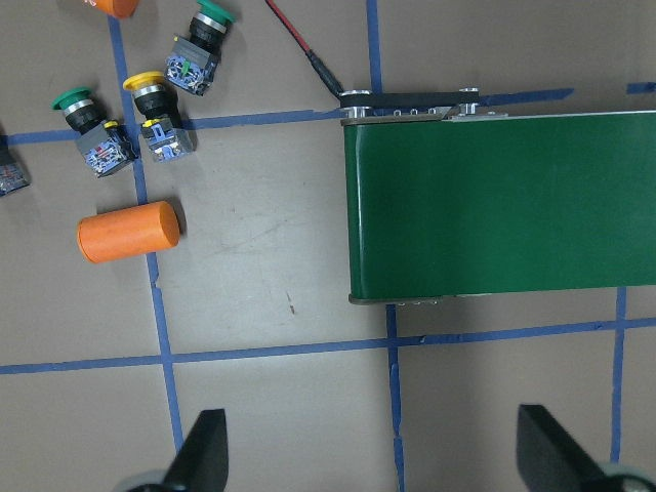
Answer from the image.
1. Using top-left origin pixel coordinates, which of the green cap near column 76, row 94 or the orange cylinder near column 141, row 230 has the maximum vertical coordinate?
the orange cylinder
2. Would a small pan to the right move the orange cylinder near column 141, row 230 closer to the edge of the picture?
yes
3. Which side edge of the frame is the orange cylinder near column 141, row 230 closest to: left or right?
left
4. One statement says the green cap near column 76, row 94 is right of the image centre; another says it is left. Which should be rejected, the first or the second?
the first
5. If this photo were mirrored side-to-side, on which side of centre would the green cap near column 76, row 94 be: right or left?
right
